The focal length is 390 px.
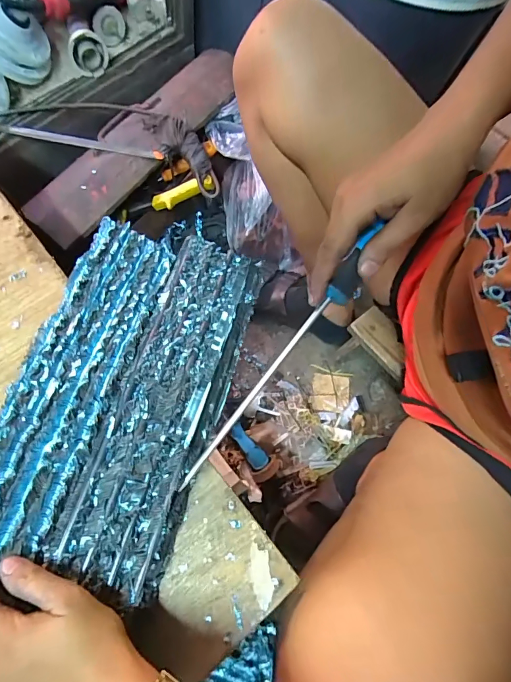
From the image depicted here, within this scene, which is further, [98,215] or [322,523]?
[322,523]

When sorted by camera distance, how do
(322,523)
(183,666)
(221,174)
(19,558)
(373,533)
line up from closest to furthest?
(19,558)
(183,666)
(373,533)
(322,523)
(221,174)

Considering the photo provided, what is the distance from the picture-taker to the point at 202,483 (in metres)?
0.34

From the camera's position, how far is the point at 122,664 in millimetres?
232

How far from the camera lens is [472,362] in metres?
0.34

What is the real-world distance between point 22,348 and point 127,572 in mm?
217

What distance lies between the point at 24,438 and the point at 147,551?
0.426ft

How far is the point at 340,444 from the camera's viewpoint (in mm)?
677

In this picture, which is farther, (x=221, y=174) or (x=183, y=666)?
(x=221, y=174)

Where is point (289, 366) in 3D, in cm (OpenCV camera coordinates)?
(5.6, 5.0, 73.1)

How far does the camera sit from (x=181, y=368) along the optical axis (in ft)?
1.14

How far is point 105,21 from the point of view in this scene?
625 millimetres

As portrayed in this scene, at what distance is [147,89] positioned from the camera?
28.25 inches

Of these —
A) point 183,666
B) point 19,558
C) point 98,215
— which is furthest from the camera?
point 98,215

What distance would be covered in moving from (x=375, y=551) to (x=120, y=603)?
0.20m

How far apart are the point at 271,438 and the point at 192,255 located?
1.240 ft

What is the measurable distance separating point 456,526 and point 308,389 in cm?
39.5

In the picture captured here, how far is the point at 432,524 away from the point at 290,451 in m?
0.34

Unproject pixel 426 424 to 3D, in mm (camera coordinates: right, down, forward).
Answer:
(181, 92, 449)

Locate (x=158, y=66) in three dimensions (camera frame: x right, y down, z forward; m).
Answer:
(-0.185, -0.506, 0.705)

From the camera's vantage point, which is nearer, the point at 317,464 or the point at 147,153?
the point at 147,153

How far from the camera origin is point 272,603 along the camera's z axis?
1.040 ft

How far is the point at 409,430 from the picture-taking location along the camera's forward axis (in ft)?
1.51
